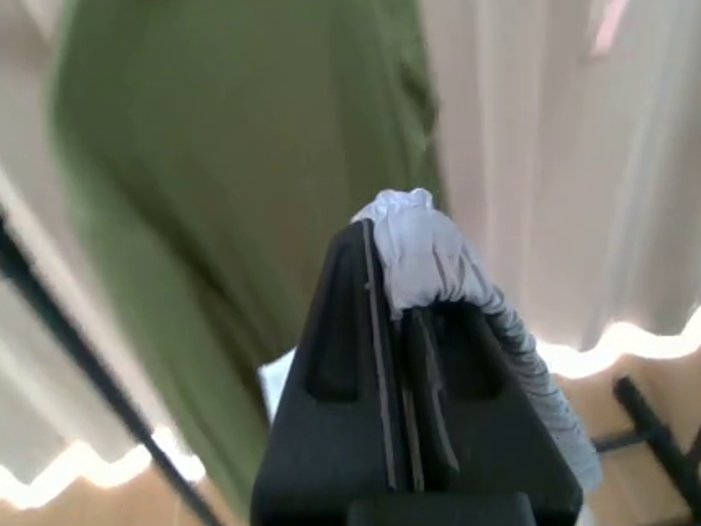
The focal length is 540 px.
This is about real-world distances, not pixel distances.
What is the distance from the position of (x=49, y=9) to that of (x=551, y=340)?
985 mm

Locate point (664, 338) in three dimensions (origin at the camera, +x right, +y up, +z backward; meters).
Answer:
(0.641, -0.155, -1.112)

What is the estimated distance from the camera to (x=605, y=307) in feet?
3.368

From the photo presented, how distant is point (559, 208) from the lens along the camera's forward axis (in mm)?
870

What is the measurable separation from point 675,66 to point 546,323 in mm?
503

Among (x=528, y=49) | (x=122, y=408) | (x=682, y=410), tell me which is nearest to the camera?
(x=122, y=408)

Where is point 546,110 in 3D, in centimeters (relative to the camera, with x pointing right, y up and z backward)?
(27.1, 21.2, -75.4)

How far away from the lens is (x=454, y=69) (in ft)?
2.234

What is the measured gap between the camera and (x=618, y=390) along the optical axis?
1060 mm

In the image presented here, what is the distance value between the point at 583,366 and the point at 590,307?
0.159 metres

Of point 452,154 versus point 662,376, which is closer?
point 452,154

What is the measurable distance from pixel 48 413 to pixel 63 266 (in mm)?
393

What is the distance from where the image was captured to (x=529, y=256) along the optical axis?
3.076 ft

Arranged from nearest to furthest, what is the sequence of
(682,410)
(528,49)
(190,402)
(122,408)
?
(190,402) < (122,408) < (528,49) < (682,410)

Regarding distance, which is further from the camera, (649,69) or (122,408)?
(649,69)

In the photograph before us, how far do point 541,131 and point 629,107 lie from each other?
12.4 cm

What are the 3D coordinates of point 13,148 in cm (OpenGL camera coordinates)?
(-42.8, 14.6, -67.4)

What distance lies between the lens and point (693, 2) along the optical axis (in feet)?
2.218

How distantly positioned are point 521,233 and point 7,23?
2.517ft

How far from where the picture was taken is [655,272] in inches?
39.16

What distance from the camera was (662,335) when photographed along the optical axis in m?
1.114

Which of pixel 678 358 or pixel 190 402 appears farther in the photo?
pixel 678 358

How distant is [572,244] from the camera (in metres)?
0.919
